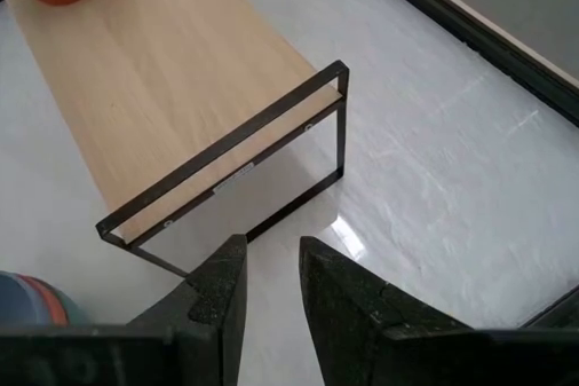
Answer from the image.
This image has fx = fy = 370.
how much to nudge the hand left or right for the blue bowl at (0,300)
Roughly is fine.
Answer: 23 cm to the left
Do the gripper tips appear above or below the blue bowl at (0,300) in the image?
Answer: Above
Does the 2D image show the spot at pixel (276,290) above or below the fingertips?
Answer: Below
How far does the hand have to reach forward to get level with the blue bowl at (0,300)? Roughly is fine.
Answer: Around 18 cm
